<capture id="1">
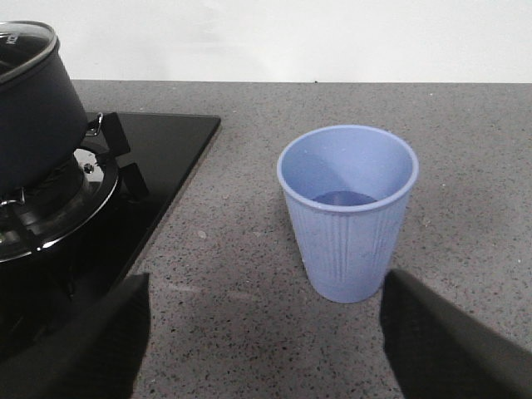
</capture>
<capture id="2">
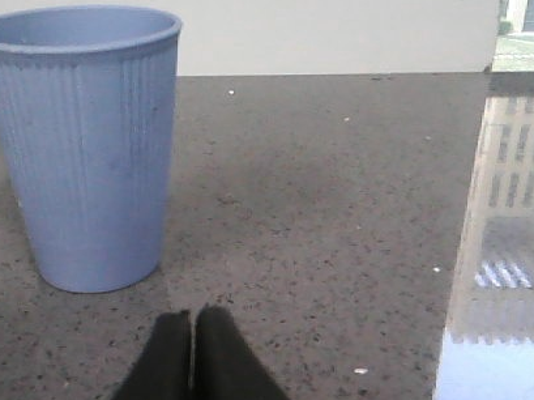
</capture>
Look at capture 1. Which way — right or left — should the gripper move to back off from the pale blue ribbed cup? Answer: Left.
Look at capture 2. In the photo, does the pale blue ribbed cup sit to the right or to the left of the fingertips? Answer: Left.
